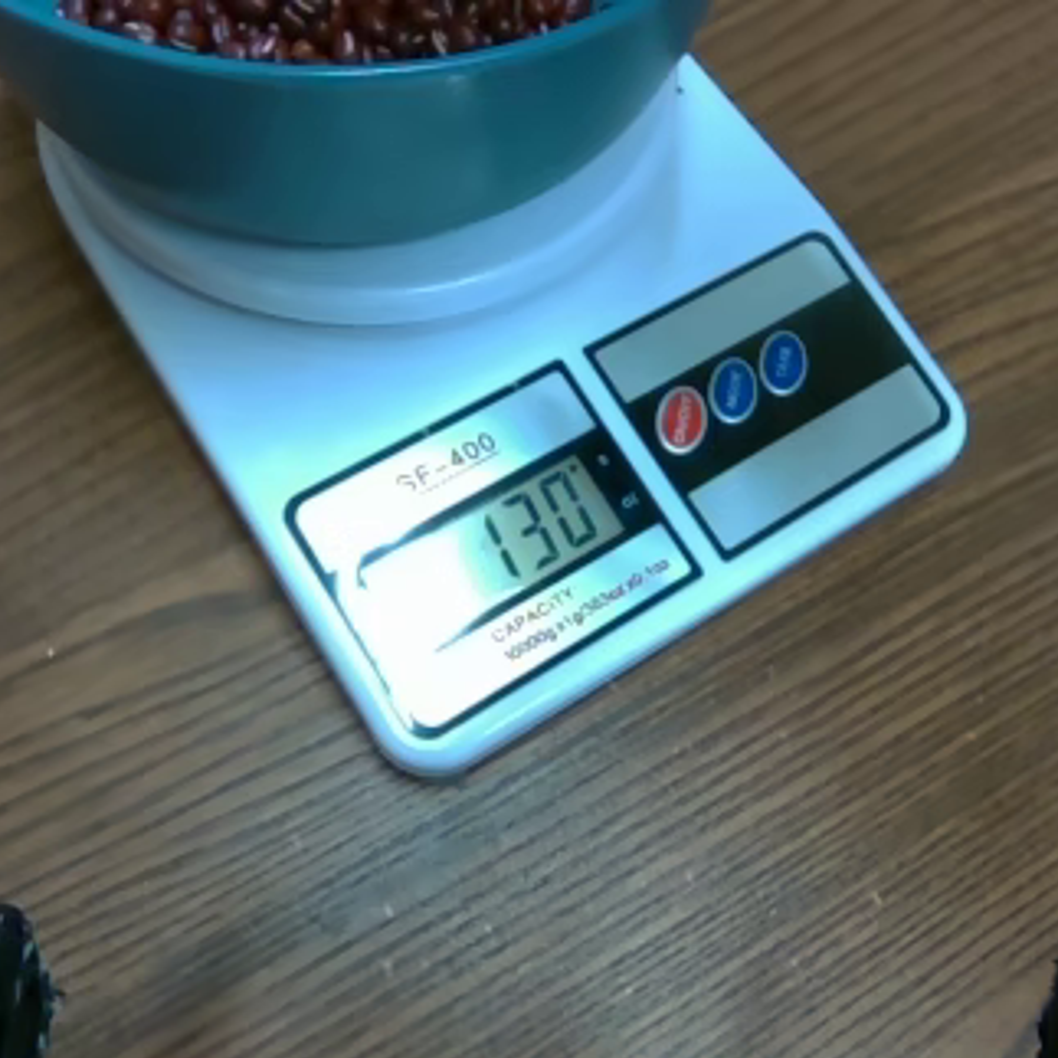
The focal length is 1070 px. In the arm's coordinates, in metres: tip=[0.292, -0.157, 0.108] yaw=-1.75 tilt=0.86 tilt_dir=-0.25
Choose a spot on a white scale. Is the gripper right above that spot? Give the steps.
White scale: at (496, 492)
Going straight down, the gripper lands at: (504, 1004)
Error right in the picture ~ -0.007 m
Error up in the picture ~ 0.098 m
Picture right, in the arm's axes = (cos(yaw), sin(yaw)) = (cos(-1.75), sin(-1.75)) = (-0.178, -0.984)
Picture up, in the arm's axes = (-sin(yaw), cos(yaw)) = (0.984, -0.178)
Move = error right * picture right + error up * picture up = -0.007 * (-0.178, -0.984) + 0.098 * (0.984, -0.178) = (0.098, -0.011) m
Goal = tip + move = (0.292, -0.157) + (0.098, -0.011) = (0.390, -0.168) m
Length of the move = sqrt(0.098**2 + (-0.011)**2) = 0.099 m
Lined up (within 0.02 m)? 0.099 >= 0.02, so no
